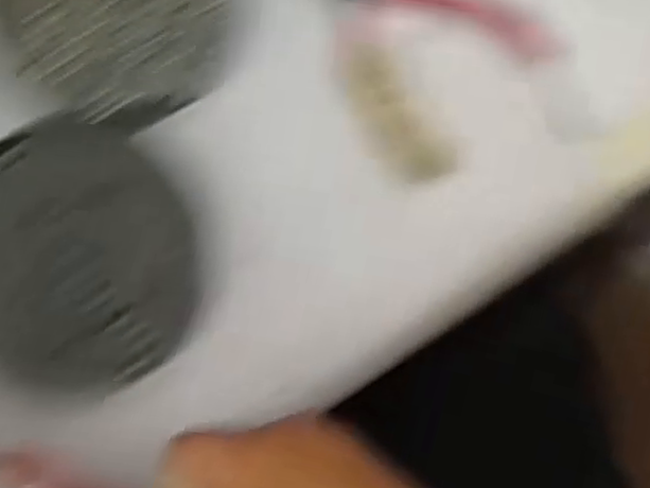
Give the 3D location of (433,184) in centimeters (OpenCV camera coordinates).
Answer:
(4.9, -2.7, 33.8)

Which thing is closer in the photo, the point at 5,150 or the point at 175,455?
the point at 175,455

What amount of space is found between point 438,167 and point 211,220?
0.104 m

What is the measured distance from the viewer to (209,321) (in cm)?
33.6

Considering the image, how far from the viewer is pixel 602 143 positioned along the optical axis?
333 millimetres

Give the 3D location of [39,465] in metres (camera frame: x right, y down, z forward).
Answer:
(-0.094, 0.073, 0.266)

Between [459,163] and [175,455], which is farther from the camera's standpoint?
[459,163]

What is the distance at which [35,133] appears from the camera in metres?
0.339

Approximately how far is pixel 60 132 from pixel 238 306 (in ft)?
0.360

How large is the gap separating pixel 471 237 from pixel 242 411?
0.408 ft

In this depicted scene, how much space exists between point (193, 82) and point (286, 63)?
0.144 ft

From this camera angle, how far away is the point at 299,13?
1.131ft

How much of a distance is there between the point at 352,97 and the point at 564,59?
0.102 metres

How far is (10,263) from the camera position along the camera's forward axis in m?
0.337

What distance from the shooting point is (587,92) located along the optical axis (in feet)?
1.111

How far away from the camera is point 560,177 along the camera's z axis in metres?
0.333

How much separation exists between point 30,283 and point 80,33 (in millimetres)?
112

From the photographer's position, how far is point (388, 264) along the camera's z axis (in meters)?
0.333

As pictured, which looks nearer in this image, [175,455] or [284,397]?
[175,455]

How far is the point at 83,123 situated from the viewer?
34.1cm

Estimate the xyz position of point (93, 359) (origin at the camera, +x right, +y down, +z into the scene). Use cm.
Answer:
(-9.7, 4.8, 33.2)
